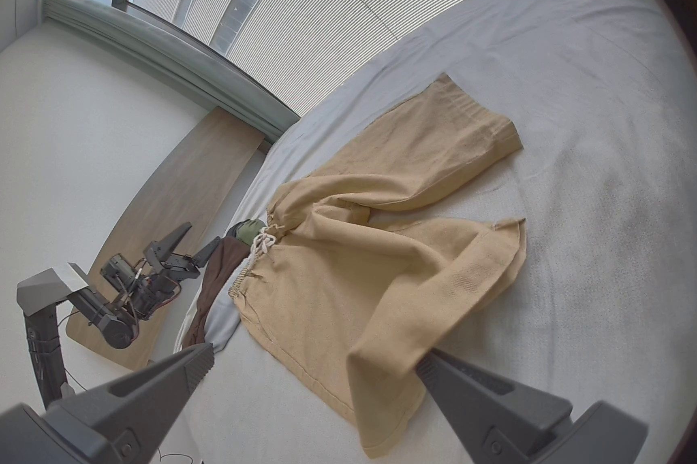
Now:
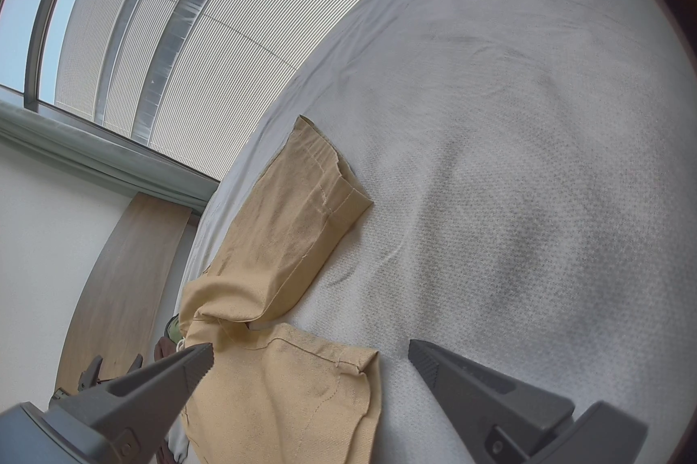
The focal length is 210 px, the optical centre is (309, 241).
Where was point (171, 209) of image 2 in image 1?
[246, 130]
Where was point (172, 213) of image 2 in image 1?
[246, 134]
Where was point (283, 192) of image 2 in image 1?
[425, 125]
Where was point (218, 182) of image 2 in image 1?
[299, 116]
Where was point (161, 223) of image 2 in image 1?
[234, 141]
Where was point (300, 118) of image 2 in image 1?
[443, 74]
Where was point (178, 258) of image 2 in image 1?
[243, 177]
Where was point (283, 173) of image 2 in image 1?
[422, 111]
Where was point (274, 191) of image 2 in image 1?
[411, 123]
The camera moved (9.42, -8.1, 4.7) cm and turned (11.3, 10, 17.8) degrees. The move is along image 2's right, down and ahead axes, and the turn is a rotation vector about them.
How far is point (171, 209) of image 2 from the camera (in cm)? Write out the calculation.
Match in image 1: (246, 130)
Lens distortion: too large to triangulate
Depth: about 118.7 cm
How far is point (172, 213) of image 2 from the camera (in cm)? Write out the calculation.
Match in image 1: (246, 134)
Lens distortion: too large to triangulate
Depth: about 117.9 cm
